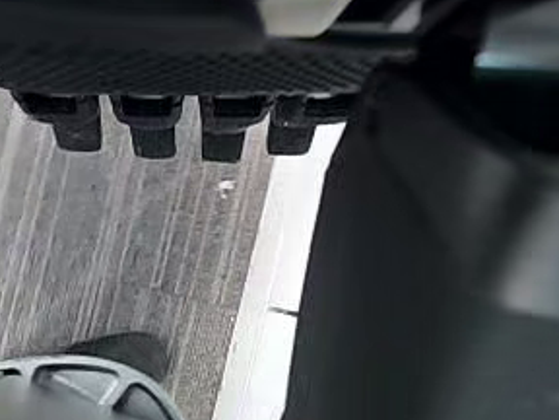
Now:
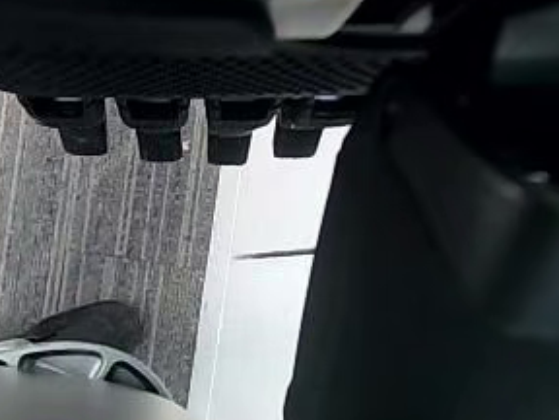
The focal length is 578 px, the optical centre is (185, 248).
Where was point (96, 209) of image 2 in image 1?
[135, 239]
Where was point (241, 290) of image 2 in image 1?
[273, 341]
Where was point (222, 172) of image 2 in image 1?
[264, 215]
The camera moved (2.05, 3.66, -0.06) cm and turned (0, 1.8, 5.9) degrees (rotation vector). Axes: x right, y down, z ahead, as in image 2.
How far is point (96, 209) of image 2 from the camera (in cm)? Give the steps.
Match in image 1: (135, 239)
Lens distortion: small
Without the rotation = (135, 239) rotated by (0, -1.8, -5.9) degrees = (116, 245)
Shift in y = 245 − 209 = 36 px
Pixels from centre = 245 − 248 = -3 px
Depth = (focal length × move down − pixels from centre × move ahead) / shift = (578 × 3.66 − (-3) × (-0.06)) / 36 = (2115.48 − 0.18) / 36 = 2115.3 / 36 = 58.8 cm
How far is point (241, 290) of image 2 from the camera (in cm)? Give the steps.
Match in image 1: (273, 341)
Lens distortion: small
Without the rotation = (273, 341) rotated by (0, -1.8, -5.9) degrees = (264, 332)
Shift in y = 332 − 290 = 42 px
Pixels from centre = 332 − 248 = 84 px
Depth = (focal length × move down − pixels from centre × move ahead) / shift = (578 × 3.66 − 84 × (-0.06)) / 42 = (2115.48 − (-5.04)) / 42 = 2120.52 / 42 = 50.5 cm
